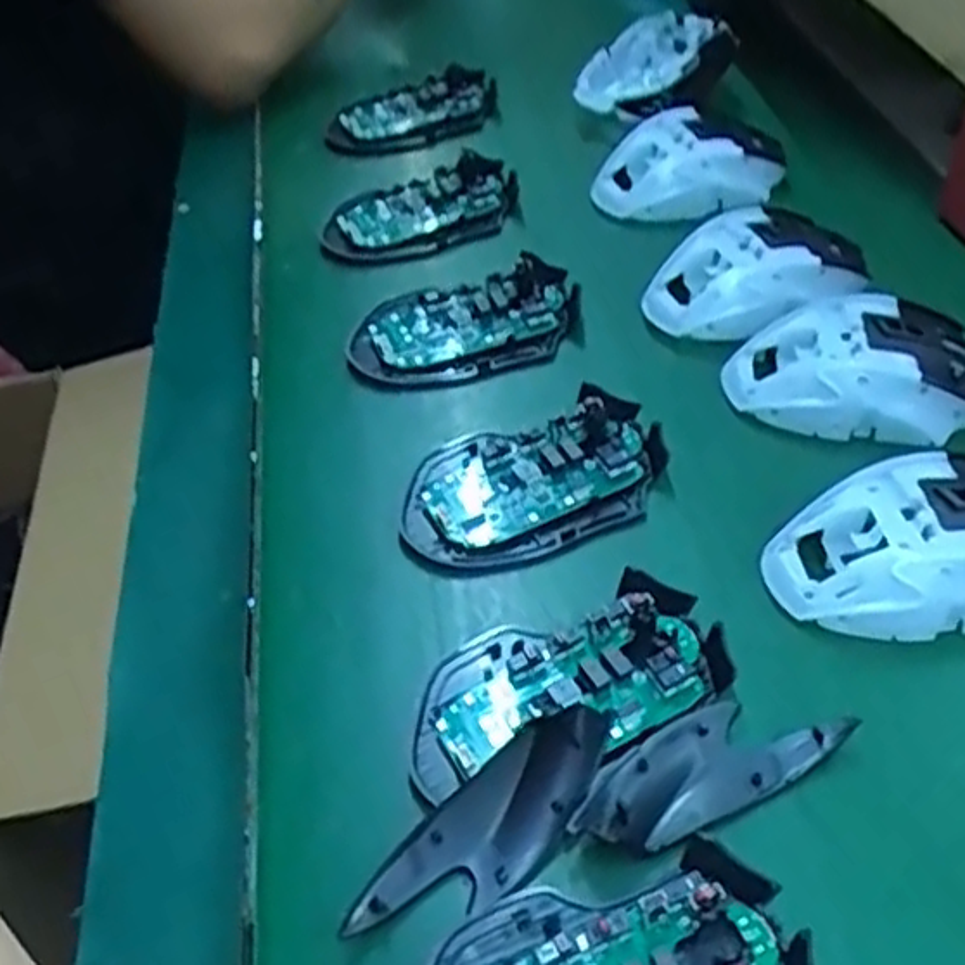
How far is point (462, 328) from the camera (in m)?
0.496
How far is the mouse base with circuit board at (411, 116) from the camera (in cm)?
66.1
